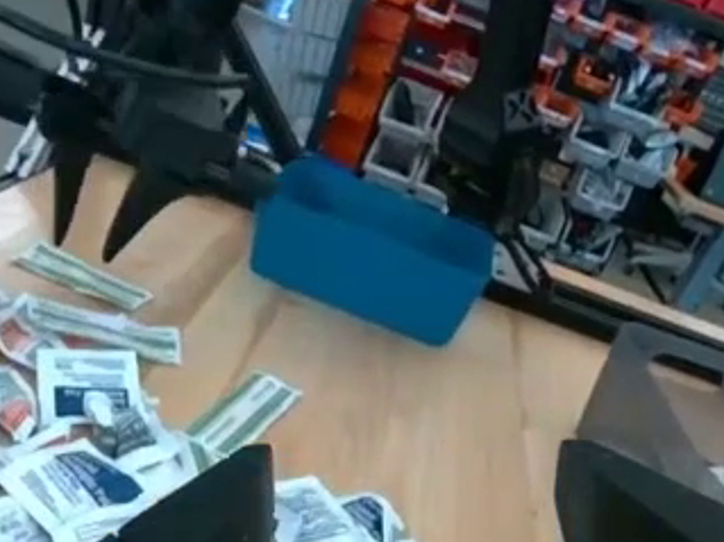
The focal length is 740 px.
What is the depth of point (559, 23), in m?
1.977
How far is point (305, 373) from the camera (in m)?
0.478
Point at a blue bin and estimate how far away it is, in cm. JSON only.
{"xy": [355, 248], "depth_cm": 54.9}
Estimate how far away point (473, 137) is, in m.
0.620
